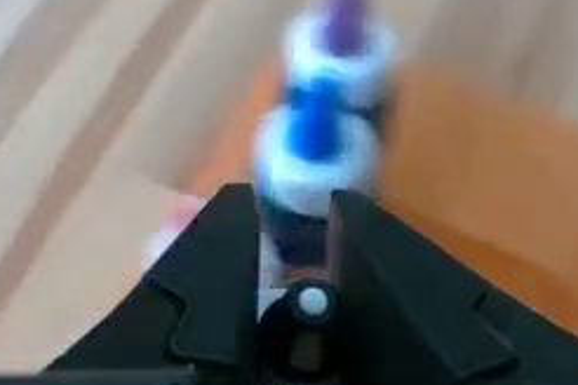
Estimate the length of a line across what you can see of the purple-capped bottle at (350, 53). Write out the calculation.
Actual size ≈ 3.2 cm
Endpoints: (285, 53), (395, 53)
Apparent size = 395 - 285 = 110 px
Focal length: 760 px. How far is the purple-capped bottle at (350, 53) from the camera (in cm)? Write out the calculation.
Distance from the camera = focal length * actual size / apparent size = 760 * 3.2 / 110 = 22.1 cm
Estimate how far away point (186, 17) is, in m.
0.364
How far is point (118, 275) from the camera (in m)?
0.280
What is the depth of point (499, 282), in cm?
27.3
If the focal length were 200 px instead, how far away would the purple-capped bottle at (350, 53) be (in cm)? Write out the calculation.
Distance from the camera = focal length * actual size / apparent size = 200 * 3.2 / 110 = 5.8 cm
